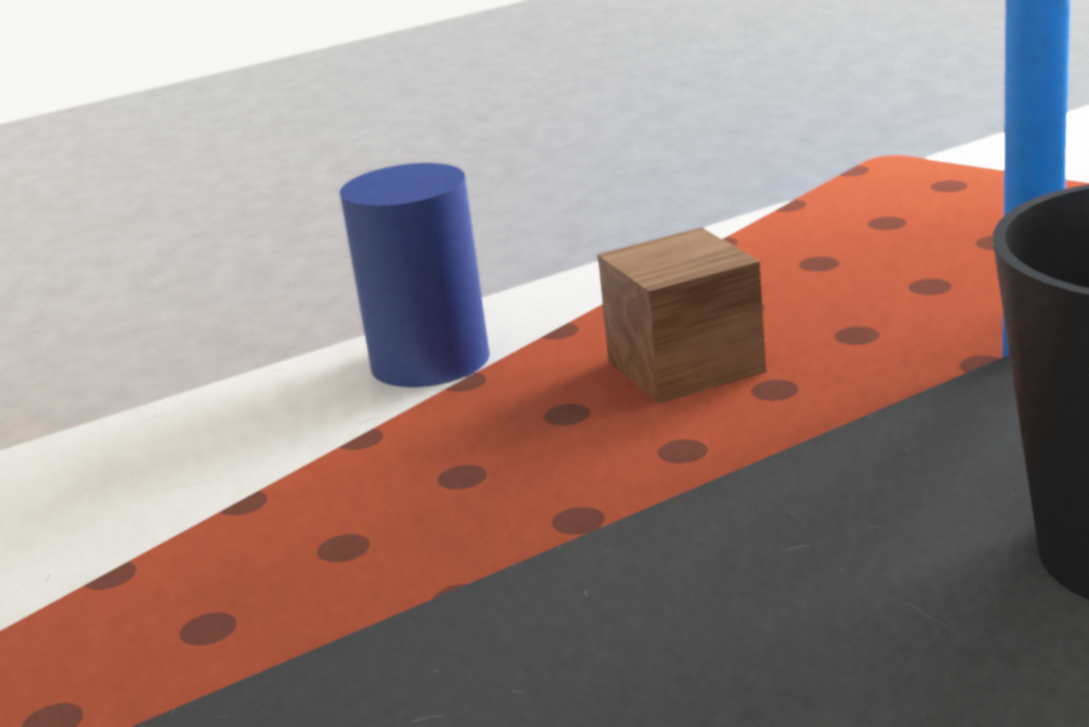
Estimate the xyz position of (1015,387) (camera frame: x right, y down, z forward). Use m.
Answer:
(0.119, 0.006, 0.405)

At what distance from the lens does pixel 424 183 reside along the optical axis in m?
0.58

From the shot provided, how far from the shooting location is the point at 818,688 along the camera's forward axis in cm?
38.7

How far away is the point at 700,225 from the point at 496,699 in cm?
292.5

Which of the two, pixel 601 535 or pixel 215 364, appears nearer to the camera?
pixel 601 535

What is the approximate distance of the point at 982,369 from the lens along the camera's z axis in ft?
1.74

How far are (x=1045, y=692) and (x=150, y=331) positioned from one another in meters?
2.86

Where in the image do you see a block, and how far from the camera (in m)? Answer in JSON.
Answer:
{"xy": [682, 313], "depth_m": 0.543}

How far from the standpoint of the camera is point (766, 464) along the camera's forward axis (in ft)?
1.60

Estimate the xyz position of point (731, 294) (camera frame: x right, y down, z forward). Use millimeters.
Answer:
(64, -24, 548)

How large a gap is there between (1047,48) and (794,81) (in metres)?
3.75

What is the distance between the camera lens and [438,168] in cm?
59.1

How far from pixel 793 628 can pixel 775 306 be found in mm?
226

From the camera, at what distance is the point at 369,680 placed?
0.41 m

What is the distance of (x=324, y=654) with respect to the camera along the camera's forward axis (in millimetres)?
424

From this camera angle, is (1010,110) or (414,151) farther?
(414,151)

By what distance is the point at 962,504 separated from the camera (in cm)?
45.5

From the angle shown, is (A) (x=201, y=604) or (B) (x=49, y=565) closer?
(A) (x=201, y=604)
